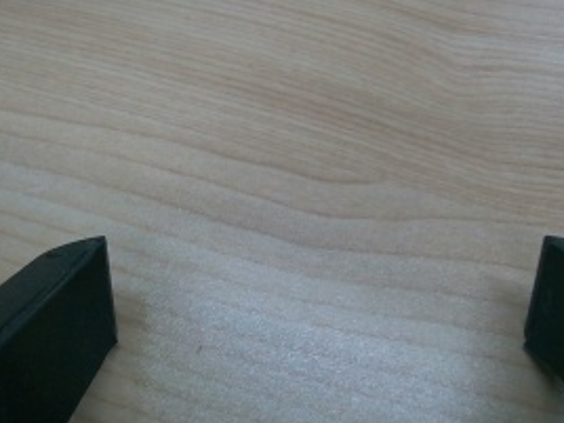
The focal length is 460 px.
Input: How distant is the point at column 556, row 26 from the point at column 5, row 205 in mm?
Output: Looks like 170 mm.
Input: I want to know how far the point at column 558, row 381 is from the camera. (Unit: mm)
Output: Its depth is about 93 mm.
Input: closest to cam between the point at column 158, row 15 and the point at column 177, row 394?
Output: The point at column 177, row 394, I think.
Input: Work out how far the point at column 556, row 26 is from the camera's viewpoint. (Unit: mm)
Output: That's 145 mm.
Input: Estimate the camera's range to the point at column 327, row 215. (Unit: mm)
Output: About 113 mm.
